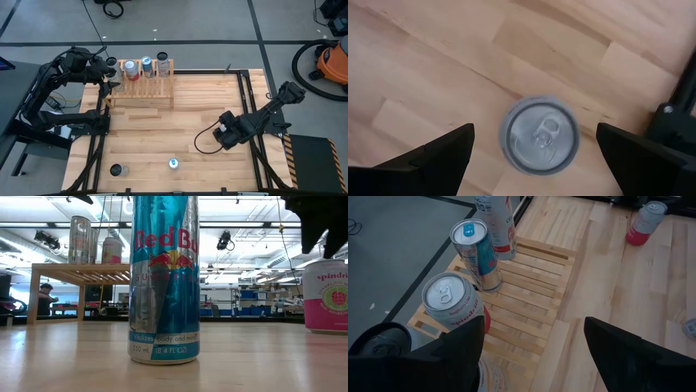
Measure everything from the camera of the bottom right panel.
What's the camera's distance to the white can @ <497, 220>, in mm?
I'd estimate 278 mm.

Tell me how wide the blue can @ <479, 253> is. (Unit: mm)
Best guess: 48 mm.

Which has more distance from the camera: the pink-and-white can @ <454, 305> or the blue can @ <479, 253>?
The farther one is the blue can.

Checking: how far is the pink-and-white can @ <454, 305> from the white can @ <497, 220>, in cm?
Estimated: 16 cm.

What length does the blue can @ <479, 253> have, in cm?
Estimated 13 cm.

